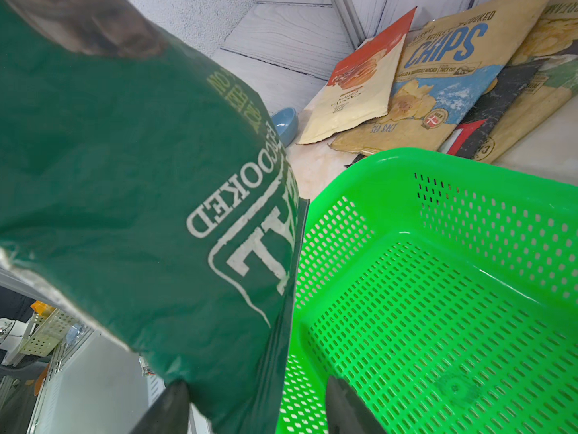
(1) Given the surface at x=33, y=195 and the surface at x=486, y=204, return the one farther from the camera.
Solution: The surface at x=486, y=204.
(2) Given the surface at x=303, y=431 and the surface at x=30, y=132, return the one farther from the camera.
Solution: The surface at x=303, y=431.
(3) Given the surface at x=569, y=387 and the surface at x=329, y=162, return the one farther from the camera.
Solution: The surface at x=329, y=162.
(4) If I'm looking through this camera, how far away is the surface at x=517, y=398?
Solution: Roughly 21.4 cm from the viewpoint.
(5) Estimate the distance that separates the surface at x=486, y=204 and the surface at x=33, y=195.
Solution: roughly 28.4 cm
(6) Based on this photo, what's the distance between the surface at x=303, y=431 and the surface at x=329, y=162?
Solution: 39.4 cm or so.
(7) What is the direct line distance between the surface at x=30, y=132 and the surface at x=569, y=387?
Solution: Somewhere around 32.6 cm.
